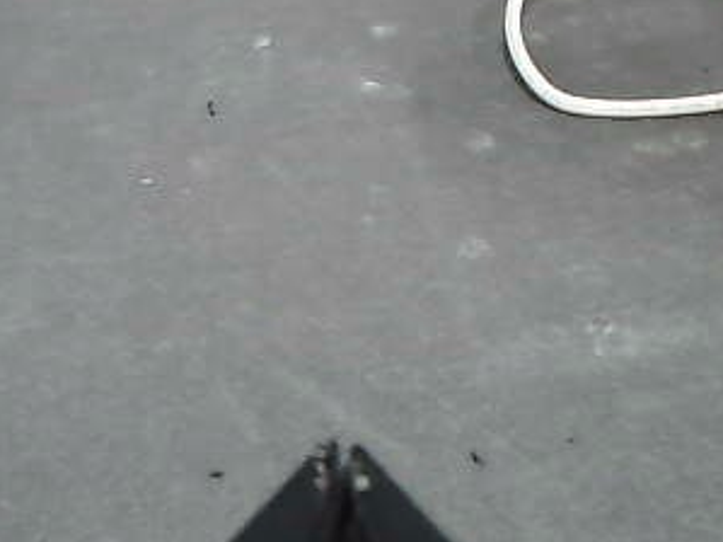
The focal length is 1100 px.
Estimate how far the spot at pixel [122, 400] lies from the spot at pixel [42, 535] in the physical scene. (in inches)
2.2 inches

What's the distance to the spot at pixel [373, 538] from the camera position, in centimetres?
10.4 centimetres

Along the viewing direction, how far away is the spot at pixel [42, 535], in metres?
0.293 metres

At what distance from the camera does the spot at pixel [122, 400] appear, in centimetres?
33.7 centimetres

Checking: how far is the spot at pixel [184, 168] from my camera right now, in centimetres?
46.3 centimetres

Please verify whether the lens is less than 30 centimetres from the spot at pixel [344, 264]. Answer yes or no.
No

